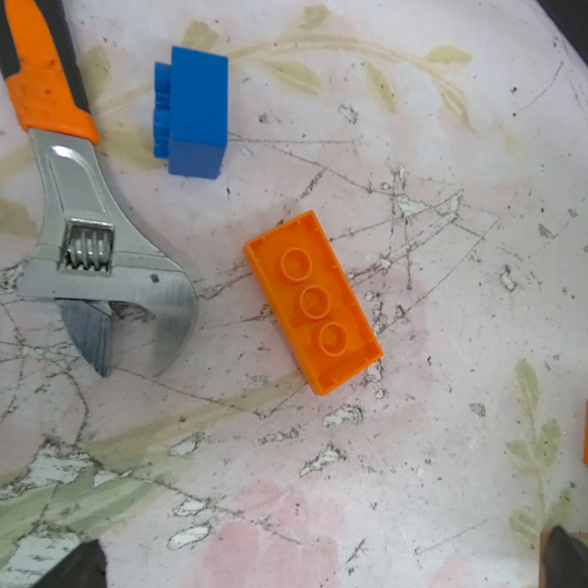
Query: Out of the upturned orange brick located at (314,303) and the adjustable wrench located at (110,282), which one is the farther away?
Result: The upturned orange brick
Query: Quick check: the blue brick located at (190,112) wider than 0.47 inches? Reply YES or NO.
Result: YES
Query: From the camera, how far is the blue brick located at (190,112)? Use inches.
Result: 6.1 inches
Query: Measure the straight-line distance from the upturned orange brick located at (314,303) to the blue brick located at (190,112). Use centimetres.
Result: 7.8 centimetres
